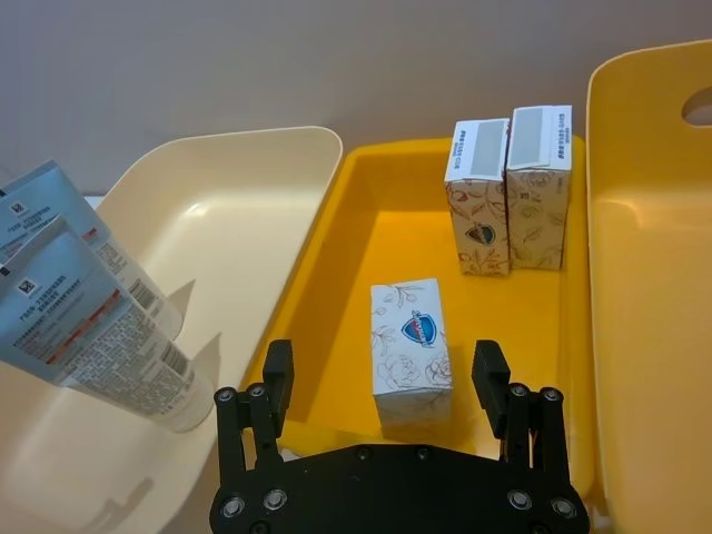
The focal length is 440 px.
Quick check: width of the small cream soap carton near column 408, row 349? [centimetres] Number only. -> 3.4
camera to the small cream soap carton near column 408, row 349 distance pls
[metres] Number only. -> 0.201
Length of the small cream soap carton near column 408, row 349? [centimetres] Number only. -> 6.9
